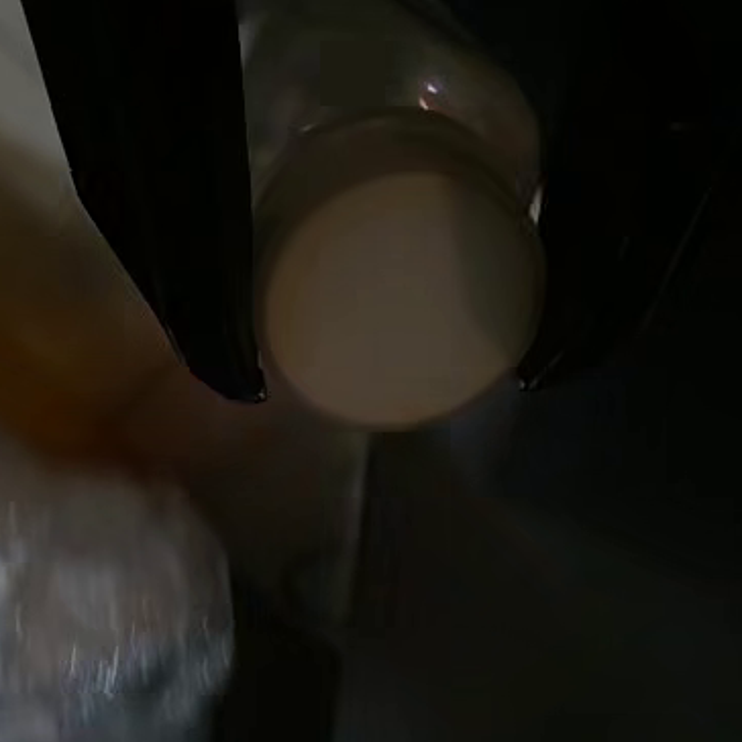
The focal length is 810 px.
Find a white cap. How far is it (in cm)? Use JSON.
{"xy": [398, 302], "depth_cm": 8.9}
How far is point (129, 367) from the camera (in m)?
0.910
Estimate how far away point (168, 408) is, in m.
0.896
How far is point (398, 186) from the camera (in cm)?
8.3
